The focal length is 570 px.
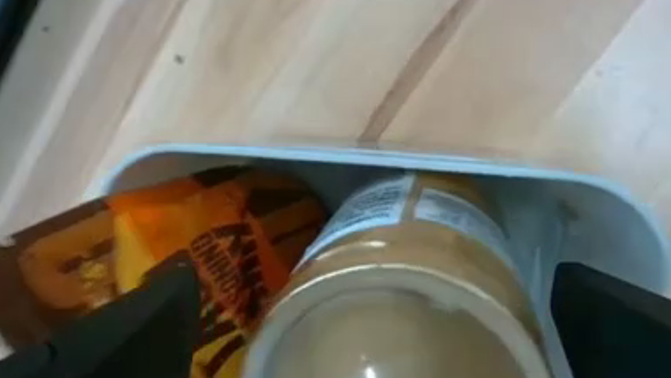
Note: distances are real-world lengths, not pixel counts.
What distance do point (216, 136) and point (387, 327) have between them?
0.140 m

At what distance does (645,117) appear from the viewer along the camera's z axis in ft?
0.632

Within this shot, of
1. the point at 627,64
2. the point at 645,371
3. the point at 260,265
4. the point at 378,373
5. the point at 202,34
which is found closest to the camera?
the point at 645,371

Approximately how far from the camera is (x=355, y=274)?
9.9 centimetres

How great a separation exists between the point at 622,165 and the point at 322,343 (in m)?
0.141

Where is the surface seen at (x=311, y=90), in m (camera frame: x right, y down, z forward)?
(-0.009, -0.036, 0.212)

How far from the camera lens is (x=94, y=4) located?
8.67 inches

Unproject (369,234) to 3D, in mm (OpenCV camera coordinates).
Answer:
(7, 9, 113)

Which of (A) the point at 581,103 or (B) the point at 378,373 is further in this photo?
(A) the point at 581,103

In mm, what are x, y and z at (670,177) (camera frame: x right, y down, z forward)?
(114, -4, 195)

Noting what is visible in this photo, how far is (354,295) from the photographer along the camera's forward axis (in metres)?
0.101

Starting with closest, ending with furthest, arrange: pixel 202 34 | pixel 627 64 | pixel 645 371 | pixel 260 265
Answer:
1. pixel 645 371
2. pixel 260 265
3. pixel 627 64
4. pixel 202 34

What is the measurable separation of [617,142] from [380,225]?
0.394 feet

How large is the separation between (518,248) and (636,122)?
58 mm

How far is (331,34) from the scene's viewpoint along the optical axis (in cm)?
20.6

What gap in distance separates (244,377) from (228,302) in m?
0.045

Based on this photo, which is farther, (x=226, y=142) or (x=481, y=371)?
(x=226, y=142)

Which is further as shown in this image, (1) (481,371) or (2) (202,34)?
(2) (202,34)

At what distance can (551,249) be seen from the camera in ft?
0.662

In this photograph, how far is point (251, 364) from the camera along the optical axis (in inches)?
4.21

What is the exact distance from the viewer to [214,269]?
154mm

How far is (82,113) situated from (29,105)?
25 millimetres

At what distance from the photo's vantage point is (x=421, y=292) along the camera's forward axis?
0.098 meters
